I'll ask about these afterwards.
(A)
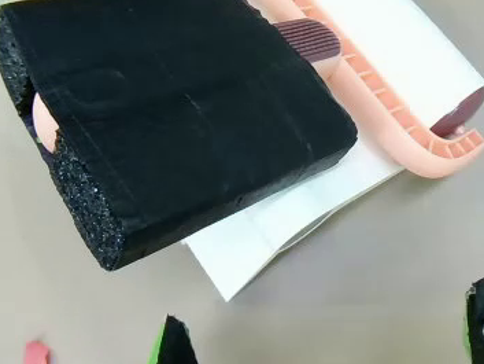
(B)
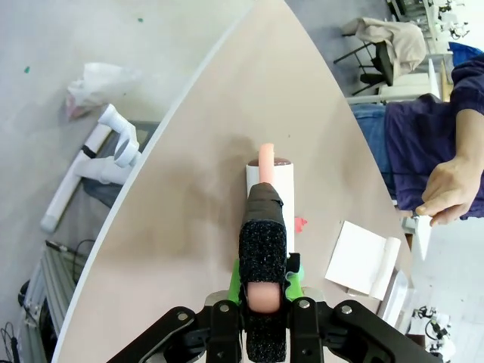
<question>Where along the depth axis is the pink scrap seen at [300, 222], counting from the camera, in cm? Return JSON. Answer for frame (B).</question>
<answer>{"estimate_cm": 34.0}</answer>
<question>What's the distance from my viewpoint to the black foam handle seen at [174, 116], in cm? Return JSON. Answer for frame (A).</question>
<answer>{"estimate_cm": 12.9}</answer>
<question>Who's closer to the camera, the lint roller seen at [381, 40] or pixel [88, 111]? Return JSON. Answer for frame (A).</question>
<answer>{"estimate": "pixel [88, 111]"}</answer>
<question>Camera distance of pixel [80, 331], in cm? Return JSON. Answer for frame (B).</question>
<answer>{"estimate_cm": 16.3}</answer>
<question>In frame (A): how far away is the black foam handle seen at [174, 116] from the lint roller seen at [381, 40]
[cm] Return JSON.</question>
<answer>{"estimate_cm": 10.2}</answer>
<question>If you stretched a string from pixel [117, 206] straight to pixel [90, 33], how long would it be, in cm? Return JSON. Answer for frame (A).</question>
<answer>{"estimate_cm": 5.3}</answer>
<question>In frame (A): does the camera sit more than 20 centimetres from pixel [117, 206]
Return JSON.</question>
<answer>{"estimate": false}</answer>
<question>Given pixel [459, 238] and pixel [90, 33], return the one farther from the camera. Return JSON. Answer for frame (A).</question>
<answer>{"estimate": "pixel [459, 238]"}</answer>
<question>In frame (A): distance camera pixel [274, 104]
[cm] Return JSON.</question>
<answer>{"estimate_cm": 14.8}</answer>
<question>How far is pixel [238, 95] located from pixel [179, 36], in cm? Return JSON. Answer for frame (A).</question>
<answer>{"estimate_cm": 2.6}</answer>
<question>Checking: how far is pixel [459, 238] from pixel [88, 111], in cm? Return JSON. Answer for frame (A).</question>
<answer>{"estimate_cm": 18.2}</answer>
